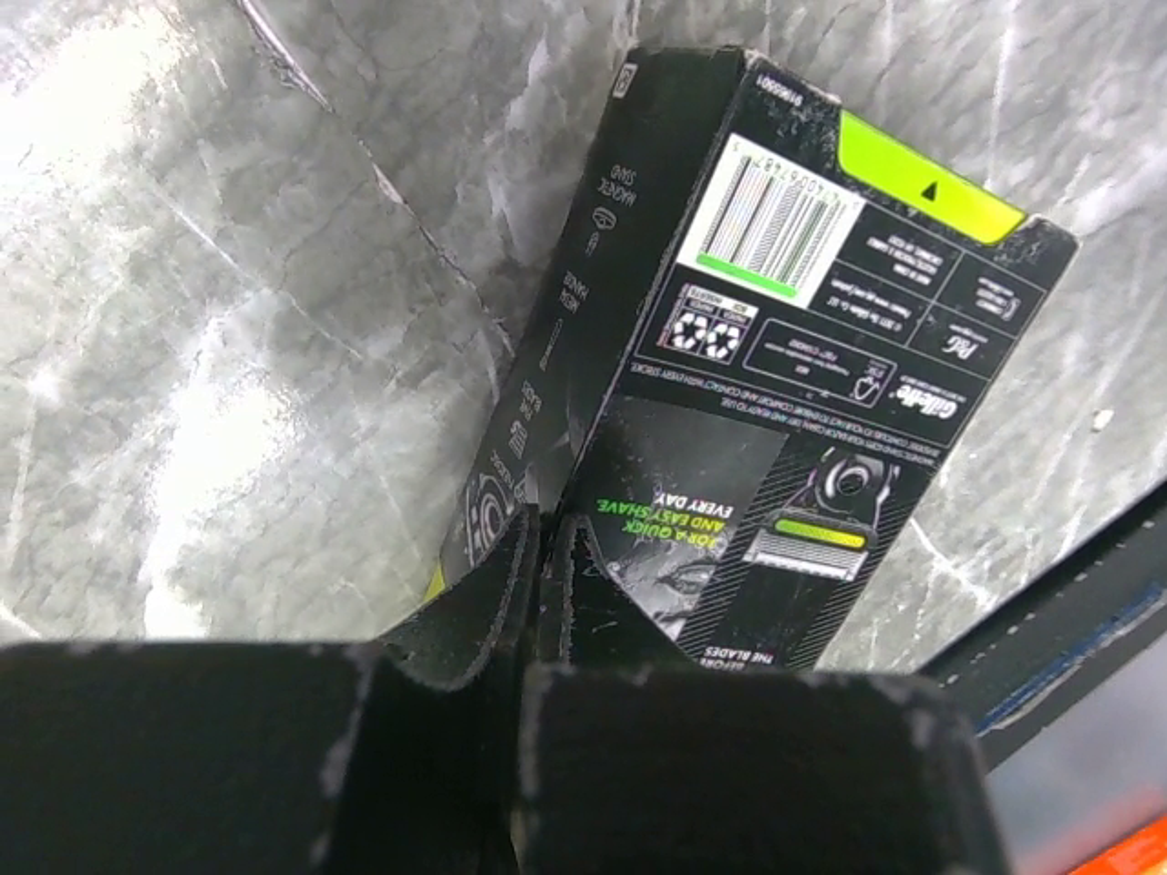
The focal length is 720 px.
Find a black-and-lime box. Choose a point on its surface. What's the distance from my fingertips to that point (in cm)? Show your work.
Where the fingertips would meet: pixel (552, 527), depth ≈ 14.9 cm
Black-and-lime box: pixel (784, 308), depth ≈ 13.5 cm
Forward = object depth − fingertip depth = 13.5 − 14.9 = -1.4 cm
Right of the fingertips ≈ 4.5 cm
Down from the fingertips ≈ -4.3 cm
Total distance = √(forward² + right² + down²) = √((-1.4)² + 4.5² + (-4.3)²) = 6.4 cm
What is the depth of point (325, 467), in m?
0.174
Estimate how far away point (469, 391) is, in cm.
17.8
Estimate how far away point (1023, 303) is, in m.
0.155
